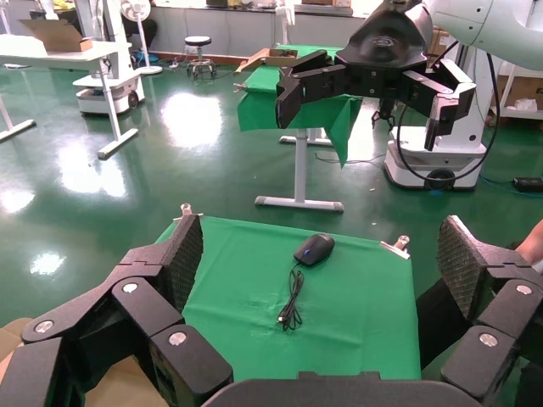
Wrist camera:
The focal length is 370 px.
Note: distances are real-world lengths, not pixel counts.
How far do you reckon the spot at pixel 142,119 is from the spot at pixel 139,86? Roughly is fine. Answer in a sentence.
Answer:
As the crow flies, the spot at pixel 142,119 to the spot at pixel 139,86 is 0.8 m.
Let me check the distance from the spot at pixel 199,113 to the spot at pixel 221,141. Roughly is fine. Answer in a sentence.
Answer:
From the spot at pixel 199,113 to the spot at pixel 221,141 it is 0.8 m.
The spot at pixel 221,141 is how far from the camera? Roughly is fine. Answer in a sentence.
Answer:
From the look of it, the spot at pixel 221,141 is 3.4 m from the camera.
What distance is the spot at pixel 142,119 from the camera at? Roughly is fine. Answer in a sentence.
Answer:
In camera coordinates, the spot at pixel 142,119 has a depth of 3.9 m.
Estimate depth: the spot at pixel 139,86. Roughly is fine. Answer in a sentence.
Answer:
The range from the camera to the spot at pixel 139,86 is 4.4 m.
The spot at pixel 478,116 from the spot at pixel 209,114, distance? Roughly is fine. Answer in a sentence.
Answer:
The spot at pixel 478,116 and the spot at pixel 209,114 sit about 2.6 m from each other.
